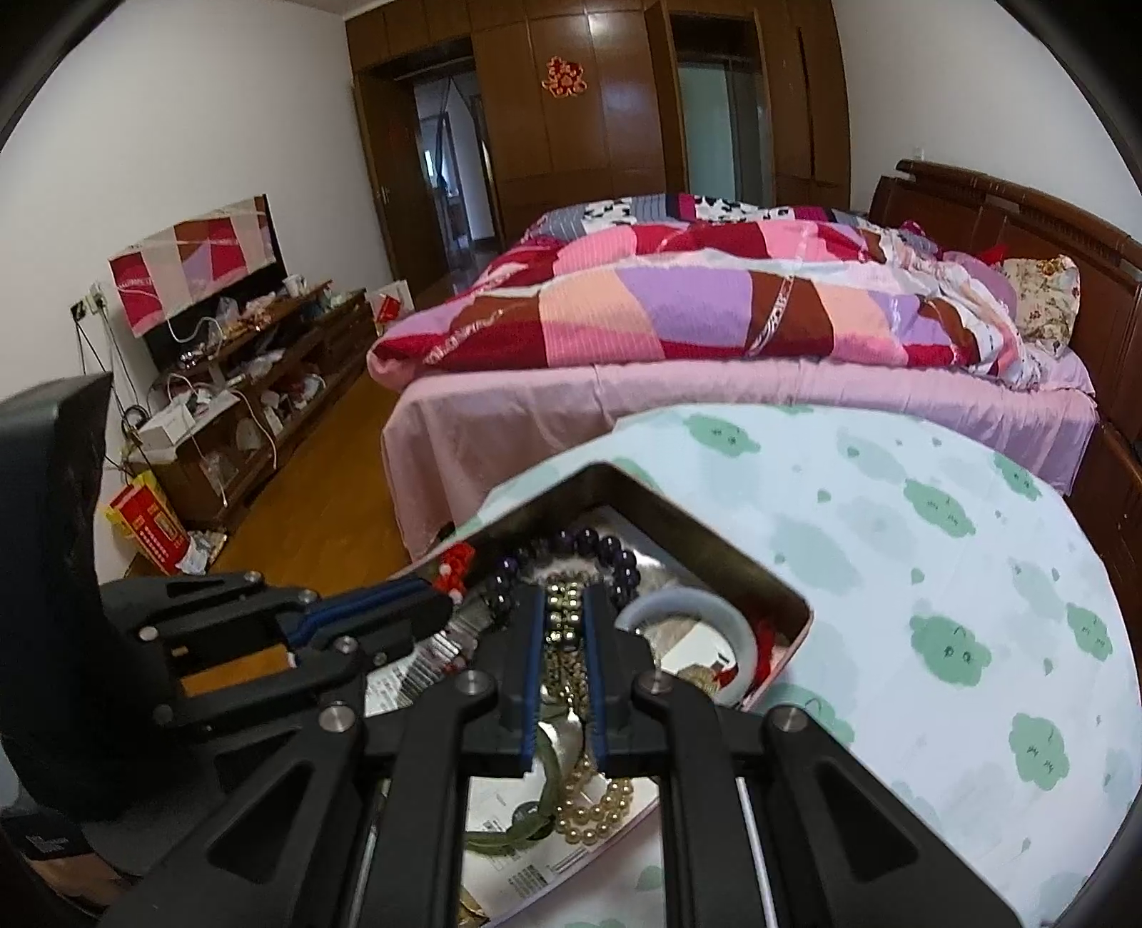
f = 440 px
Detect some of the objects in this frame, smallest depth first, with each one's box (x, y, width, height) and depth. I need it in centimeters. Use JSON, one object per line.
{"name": "green strap", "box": [465, 726, 97, 131], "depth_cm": 13.2}
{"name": "pearl necklace", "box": [544, 580, 90, 266], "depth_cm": 14.1}
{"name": "white jade bangle", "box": [615, 587, 142, 120], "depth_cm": 20.4}
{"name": "dark bead bracelet", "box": [483, 528, 159, 94], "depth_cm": 22.2}
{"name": "colorful patchwork quilt", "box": [369, 196, 670, 193], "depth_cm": 74.4}
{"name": "wooden tv stand", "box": [147, 283, 228, 247], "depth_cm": 114.0}

